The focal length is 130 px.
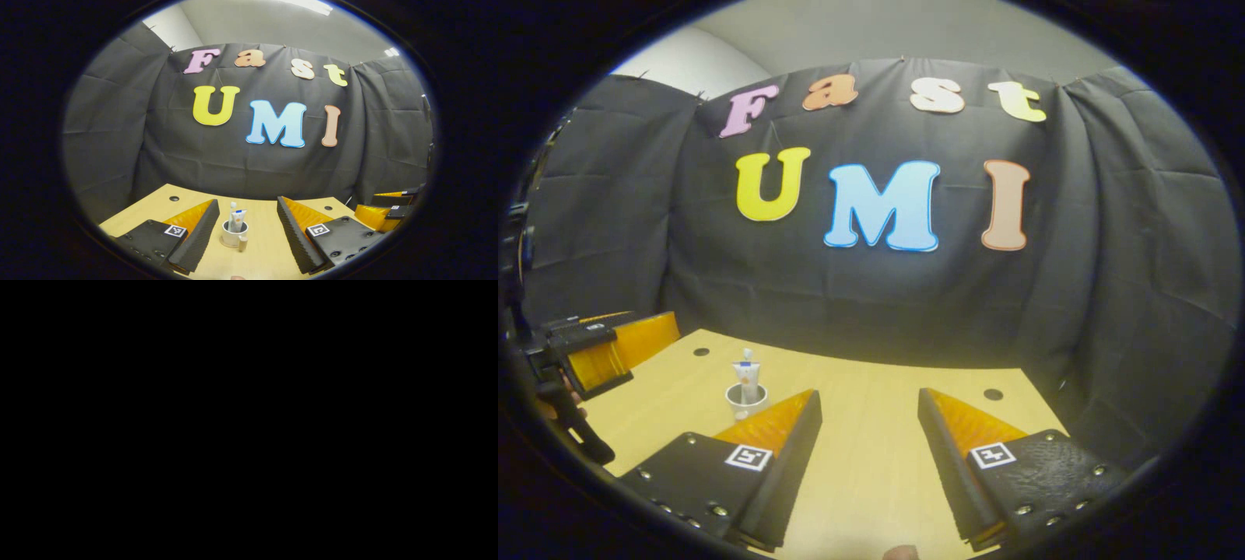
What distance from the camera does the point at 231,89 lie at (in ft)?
2.75

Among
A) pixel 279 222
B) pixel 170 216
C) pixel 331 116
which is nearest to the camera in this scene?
pixel 170 216

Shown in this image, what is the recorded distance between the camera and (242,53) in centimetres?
84.4

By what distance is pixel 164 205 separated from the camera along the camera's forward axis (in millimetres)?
415

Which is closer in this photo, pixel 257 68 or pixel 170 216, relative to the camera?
pixel 170 216

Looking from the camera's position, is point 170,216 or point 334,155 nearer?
point 170,216

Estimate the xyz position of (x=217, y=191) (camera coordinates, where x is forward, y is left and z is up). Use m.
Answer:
(0.820, 0.227, -0.426)

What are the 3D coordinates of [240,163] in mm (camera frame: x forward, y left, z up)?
(827, 54, -176)

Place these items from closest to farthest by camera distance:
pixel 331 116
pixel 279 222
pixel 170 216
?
pixel 170 216 → pixel 279 222 → pixel 331 116

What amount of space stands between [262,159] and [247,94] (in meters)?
0.53

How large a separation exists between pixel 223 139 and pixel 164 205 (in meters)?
0.60

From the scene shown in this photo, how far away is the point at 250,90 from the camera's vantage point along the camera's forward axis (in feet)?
2.76

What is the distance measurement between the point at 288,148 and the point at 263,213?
49.5cm

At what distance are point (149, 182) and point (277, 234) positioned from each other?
1.13m

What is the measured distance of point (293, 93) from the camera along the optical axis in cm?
83.1

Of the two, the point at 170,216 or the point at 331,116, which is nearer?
the point at 170,216

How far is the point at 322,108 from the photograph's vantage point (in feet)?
2.64

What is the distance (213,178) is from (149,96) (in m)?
1.03

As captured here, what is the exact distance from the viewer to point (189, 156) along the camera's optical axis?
830 mm

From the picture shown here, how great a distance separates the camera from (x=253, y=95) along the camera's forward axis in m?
0.84

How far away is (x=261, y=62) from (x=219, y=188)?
1.17m

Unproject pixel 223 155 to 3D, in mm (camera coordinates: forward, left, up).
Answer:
(830, 169, -120)

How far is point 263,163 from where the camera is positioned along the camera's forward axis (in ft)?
2.69
